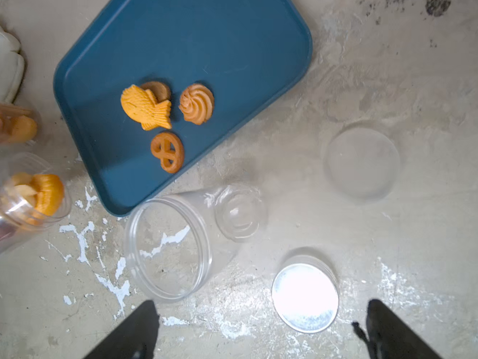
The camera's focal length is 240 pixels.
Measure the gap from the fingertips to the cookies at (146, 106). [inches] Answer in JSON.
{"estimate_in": 9.5}

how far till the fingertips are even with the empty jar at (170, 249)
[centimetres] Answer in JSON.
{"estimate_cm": 5.5}

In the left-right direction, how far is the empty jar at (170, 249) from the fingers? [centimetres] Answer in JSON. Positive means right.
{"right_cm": -5.8}

